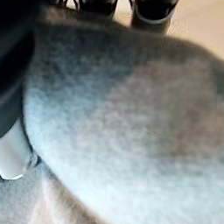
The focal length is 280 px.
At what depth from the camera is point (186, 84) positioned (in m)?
0.080

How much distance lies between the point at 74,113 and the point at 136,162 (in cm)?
2.5

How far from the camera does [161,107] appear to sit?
0.081 m

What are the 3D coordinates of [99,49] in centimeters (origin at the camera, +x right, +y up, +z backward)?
(-0.3, 1.6, -7.3)

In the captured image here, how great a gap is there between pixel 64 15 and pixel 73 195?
0.203 ft

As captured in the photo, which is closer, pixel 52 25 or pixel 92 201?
pixel 52 25

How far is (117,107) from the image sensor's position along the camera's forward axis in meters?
0.079

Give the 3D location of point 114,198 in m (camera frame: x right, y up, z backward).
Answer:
(0.001, -0.029, -0.094)

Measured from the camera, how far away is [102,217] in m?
0.101

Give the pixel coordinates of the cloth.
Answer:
(163,170)

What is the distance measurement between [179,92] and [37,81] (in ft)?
0.123

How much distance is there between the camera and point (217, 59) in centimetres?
8.6

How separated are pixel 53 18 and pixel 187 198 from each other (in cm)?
6.7

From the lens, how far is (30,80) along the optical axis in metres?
0.074

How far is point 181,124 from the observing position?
3.46 inches

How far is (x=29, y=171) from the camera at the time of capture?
0.108m

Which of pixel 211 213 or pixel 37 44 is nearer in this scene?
pixel 37 44
